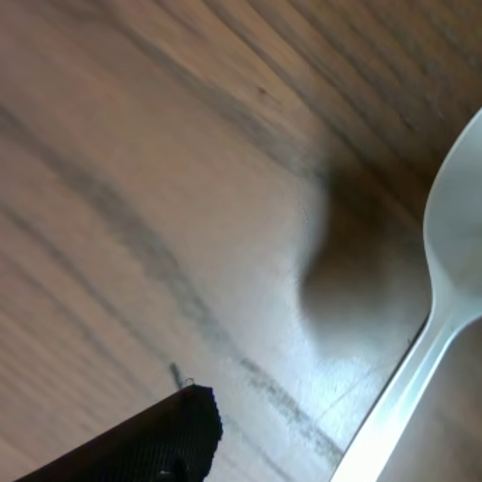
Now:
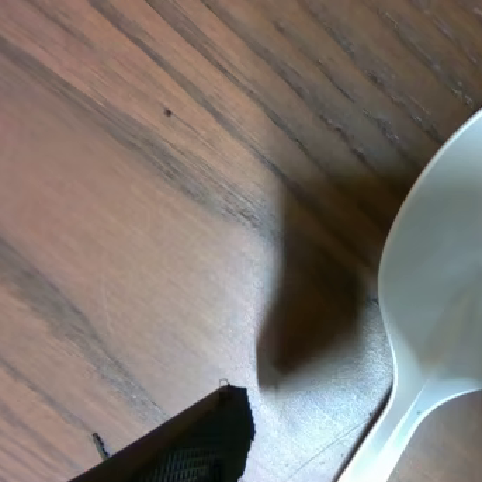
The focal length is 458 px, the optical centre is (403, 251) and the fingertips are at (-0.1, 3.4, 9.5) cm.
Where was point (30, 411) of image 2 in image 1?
[119, 344]
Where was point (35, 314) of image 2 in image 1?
[134, 258]
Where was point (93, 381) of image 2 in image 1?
[176, 317]
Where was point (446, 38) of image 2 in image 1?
[478, 39]
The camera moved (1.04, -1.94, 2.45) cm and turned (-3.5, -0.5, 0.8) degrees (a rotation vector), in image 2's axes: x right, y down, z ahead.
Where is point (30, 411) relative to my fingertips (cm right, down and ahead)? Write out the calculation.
Same point in image 1: (119, 344)
Lens distortion: small
Corrected for the turn = (119, 344) rotated by (3.5, 0.5, -0.8) degrees = (129, 319)
Parallax in x = 129 - 30 = 99 px
Pixels from centre = 129 - 403 = -274 px
Depth = (focal length * move right - pixels from centre * move ahead) / parallax = (458 * 1.04 - (-274) * 2.45) / 99 = (476.32 - (-671.3)) / 99 = 1147.62 / 99 = 11.6 cm
Right of the camera ≈ -9.6 cm
Down from the camera ≈ 4.1 cm
Offset = (right, down, depth) - fingertips = (-9.6, 4.1, 11.6) - (-0.1, 3.4, 9.5) = (-9.5, 0.7, 2.1) cm
Is that point where the fingertips would close? no
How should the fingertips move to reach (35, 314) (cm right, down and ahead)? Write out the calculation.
Same point in image 1: (134, 258)
Lens distortion: small
Corrected for the turn = (134, 258) rotated by (3.5, 0.5, -0.8) degrees = (139, 234)
Parallax in x = 139 - 35 = 104 px
Pixels from centre = 139 - 403 = -264 px
Depth = (focal length * move right - pixels from centre * move ahead) / parallax = (458 * 1.04 - (-264) * 2.45) / 104 = (476.32 - (-646.8)) / 104 = 1123.12 / 104 = 10.8 cm
Right of the camera = (x - centre x) * depth / focal length = (35 - 403) * 10.8 / 458 = -8.7 cm
Down from the camera = (y - centre y) * depth / focal length = (314 - 251) * 10.8 / 458 = 1.5 cm
Offset = (right, down, depth) - fingertips = (-8.7, 1.5, 10.8) - (-0.1, 3.4, 9.5) = (-8.6, -1.9, 1.3) cm
Is that point where the fingertips would close? no
